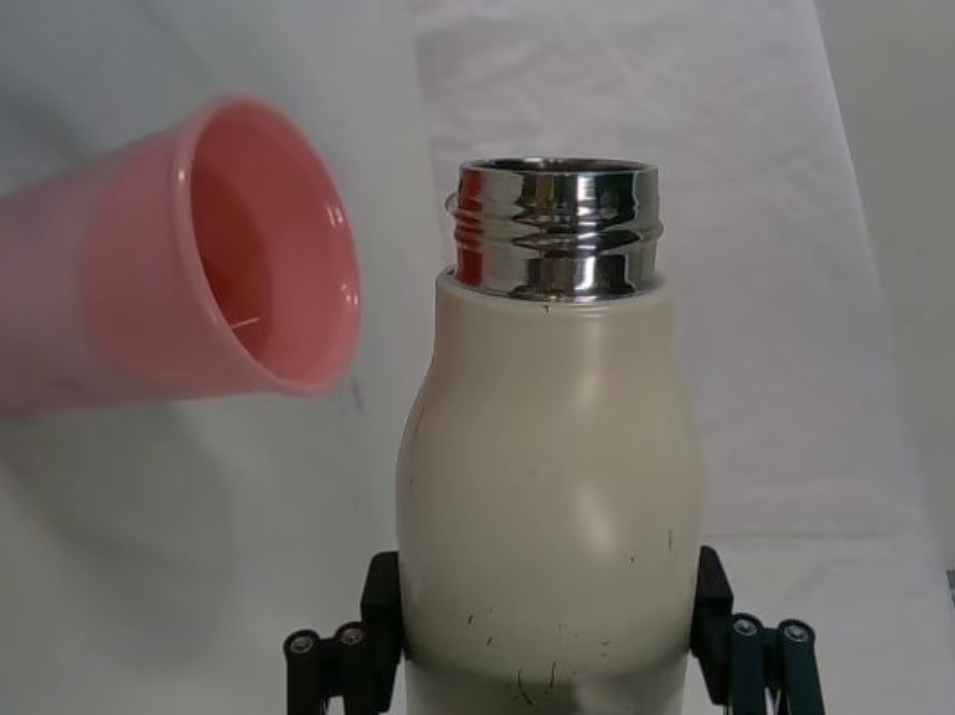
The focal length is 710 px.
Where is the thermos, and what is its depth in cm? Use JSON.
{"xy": [549, 496], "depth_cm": 13.1}
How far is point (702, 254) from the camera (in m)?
0.542
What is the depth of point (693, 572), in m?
0.150
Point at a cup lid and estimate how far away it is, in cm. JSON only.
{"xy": [205, 288], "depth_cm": 13.0}
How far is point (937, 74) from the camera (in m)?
0.754
